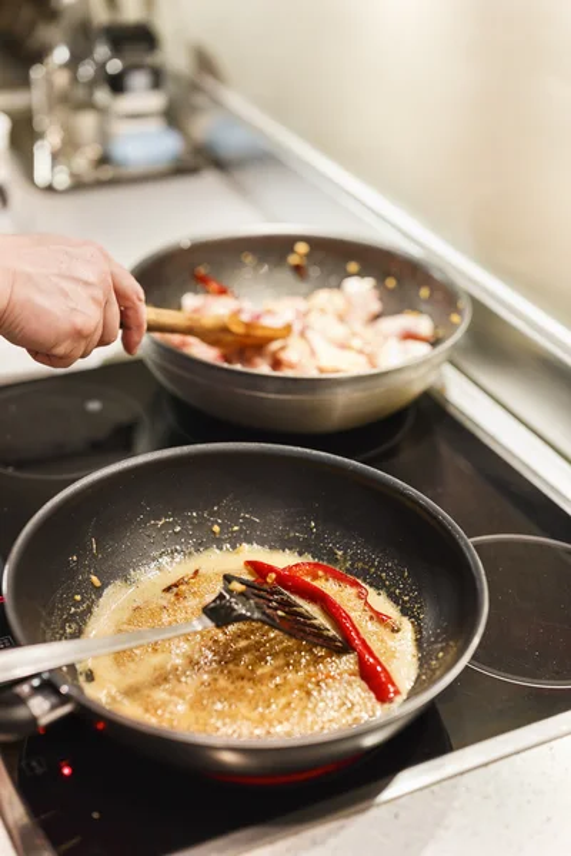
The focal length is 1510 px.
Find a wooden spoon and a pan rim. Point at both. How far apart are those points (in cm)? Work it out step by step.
Wooden spoon: at (214, 328), depth ~ 115.5 cm
Pan rim: at (314, 234), depth ~ 134.0 cm
Difference across the image ~ 12.5 cm
Depth difference = 134.0 - 115.5 = 18.5 cm
Straight-line distance = sqrt(difference across the image**2 + depth difference**2) = sqrt(12.5**2 + 18.5**2) = 22.3 cm
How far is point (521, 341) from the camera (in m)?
1.20
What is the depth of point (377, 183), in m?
1.45
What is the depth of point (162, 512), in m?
1.04
